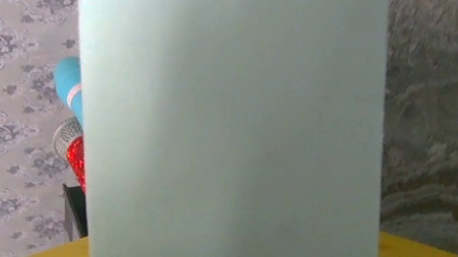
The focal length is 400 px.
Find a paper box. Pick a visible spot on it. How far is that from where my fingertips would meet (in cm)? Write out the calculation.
Where the fingertips would meet: at (238, 247), depth ≈ 9.3 cm
Paper box: at (233, 85), depth ≈ 5.4 cm
Ahead = object depth − fingertip depth = 5.4 − 9.3 = -3.9 cm
Right of the fingertips ≈ -0.1 cm
Down from the fingertips ≈ -3.7 cm
Distance = √(ahead² + right² + down²) = √((-3.9)² + (-0.1)² + (-3.7)²) = 5.4 cm
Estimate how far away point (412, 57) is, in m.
0.127
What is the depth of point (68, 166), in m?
0.548
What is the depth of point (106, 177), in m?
0.056
